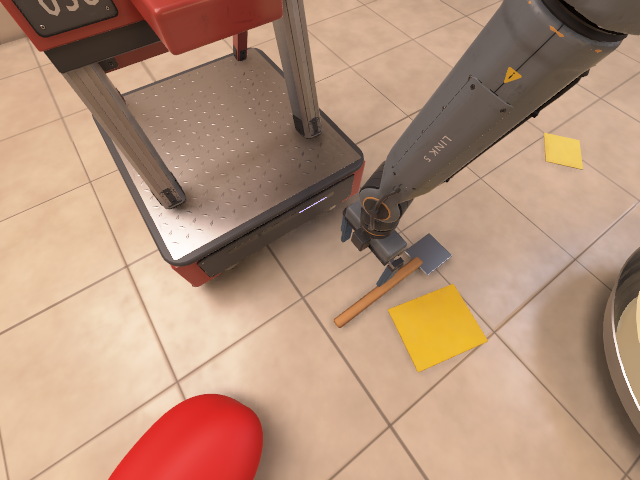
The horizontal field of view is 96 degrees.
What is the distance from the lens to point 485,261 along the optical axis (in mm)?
822

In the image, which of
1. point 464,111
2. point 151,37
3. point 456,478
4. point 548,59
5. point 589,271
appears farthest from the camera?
point 589,271

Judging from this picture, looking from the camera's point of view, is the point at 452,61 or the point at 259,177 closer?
the point at 259,177

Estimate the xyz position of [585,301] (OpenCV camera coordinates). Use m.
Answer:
(0.707, 0.164, 0.774)

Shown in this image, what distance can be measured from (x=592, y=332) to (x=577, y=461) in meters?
0.302

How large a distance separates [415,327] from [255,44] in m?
1.306

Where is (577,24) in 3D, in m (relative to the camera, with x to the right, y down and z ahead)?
(0.155, -0.130, 0.175)

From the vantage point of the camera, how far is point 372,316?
0.748 meters

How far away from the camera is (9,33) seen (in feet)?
4.034

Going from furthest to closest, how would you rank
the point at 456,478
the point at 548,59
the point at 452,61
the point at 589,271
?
the point at 452,61 > the point at 589,271 > the point at 456,478 > the point at 548,59

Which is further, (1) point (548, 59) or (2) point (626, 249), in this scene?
(2) point (626, 249)

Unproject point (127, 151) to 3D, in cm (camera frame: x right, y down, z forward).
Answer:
(-35.2, -16.2, 53.2)

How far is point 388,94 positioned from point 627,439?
3.909ft

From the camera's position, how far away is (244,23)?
0.370 m

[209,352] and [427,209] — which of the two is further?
[427,209]

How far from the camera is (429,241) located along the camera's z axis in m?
0.835

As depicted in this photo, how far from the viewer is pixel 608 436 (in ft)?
2.097

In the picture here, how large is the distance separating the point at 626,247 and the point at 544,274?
11.19 inches

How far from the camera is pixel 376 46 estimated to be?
50.07 inches

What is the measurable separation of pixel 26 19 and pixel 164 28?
7.72 inches

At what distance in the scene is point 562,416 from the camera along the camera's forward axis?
0.655m

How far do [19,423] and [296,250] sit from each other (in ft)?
2.370

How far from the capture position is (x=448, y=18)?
1380 mm
